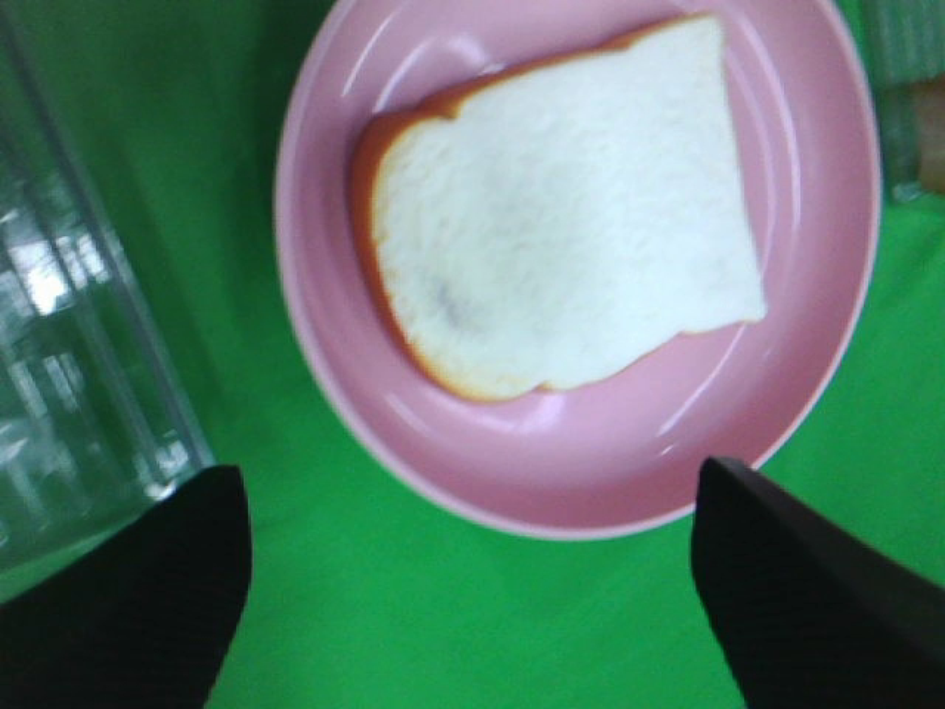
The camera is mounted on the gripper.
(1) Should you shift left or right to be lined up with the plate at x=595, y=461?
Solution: right
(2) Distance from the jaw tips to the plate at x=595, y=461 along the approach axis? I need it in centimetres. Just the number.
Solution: 12.1
